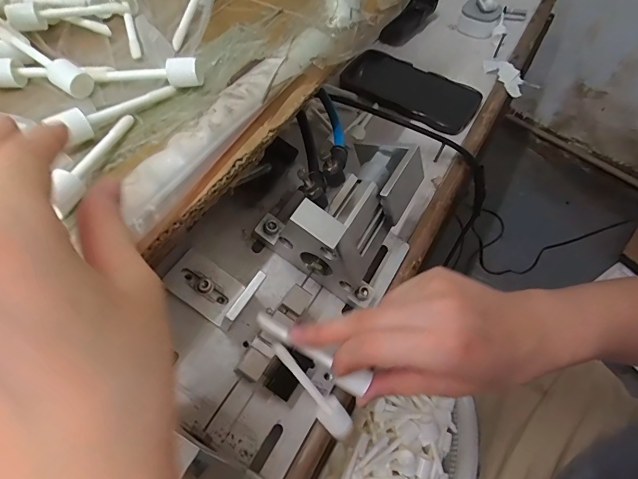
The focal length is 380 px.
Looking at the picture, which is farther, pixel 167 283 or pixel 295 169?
pixel 295 169

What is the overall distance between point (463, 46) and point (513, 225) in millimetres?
903

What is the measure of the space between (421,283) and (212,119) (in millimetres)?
158

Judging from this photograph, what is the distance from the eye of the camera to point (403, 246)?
35.3 centimetres

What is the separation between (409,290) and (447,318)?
0.110 ft

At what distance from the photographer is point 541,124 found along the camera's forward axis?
4.422ft

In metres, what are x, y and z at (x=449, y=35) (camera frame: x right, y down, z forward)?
(0.192, -0.300, 0.564)

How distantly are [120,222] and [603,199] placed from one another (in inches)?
60.10

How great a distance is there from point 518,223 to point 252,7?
4.030 ft

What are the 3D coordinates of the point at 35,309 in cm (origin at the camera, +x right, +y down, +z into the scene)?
(-6.7, 1.7, 9.1)

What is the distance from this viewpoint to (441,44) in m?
0.549

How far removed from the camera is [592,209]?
1282mm

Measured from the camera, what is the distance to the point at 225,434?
26.0cm

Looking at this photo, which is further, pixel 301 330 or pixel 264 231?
pixel 264 231

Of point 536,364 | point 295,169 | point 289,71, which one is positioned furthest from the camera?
point 295,169

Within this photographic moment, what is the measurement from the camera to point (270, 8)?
1.022 ft

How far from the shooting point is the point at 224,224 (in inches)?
12.16

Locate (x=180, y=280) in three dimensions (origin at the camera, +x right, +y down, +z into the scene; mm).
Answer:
(-100, 30, 278)

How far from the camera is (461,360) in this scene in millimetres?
193

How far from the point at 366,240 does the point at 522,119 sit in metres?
1.359

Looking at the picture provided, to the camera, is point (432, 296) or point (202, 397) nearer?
point (432, 296)

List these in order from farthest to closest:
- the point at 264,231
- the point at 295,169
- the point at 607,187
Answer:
the point at 607,187 > the point at 295,169 > the point at 264,231

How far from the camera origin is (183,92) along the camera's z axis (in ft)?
0.880
